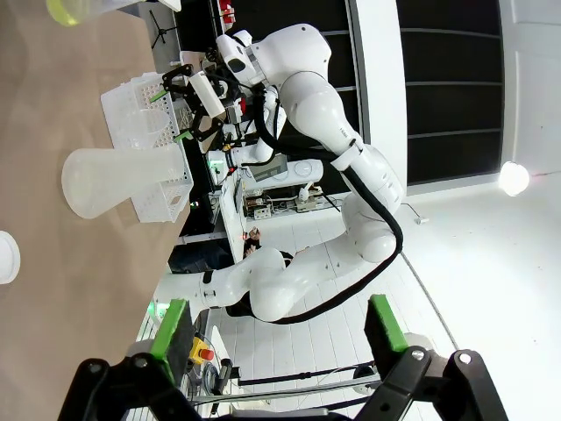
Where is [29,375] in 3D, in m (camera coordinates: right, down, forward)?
(-0.264, 0.168, 0.227)

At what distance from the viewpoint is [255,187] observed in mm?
3262

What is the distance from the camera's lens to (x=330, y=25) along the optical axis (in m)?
3.976

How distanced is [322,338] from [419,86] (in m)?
3.969

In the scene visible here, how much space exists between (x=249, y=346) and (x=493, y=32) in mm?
6068

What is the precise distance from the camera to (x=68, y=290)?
340mm

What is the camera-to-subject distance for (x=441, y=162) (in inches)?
198.84

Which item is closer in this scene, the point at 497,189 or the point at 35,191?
the point at 35,191

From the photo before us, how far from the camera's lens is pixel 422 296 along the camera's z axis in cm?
323.1

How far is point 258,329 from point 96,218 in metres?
2.979

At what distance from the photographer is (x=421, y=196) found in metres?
5.112

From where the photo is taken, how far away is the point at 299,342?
2.949 metres

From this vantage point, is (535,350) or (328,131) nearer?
(328,131)

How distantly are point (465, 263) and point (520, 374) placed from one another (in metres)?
1.721

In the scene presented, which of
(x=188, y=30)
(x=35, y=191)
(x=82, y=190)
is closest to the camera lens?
(x=35, y=191)

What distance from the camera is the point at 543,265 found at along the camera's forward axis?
3.001 metres

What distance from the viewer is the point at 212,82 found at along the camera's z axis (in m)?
0.482

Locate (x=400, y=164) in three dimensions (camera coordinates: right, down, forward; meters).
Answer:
(1.975, -0.847, 4.892)

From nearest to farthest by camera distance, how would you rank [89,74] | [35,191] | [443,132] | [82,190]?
[35,191], [82,190], [89,74], [443,132]

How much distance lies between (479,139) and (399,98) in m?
1.934

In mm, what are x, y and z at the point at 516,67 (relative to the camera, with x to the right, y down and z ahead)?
(4062, -2536, 3894)

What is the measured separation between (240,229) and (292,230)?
2.362 m

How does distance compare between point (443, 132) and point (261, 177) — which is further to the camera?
point (443, 132)
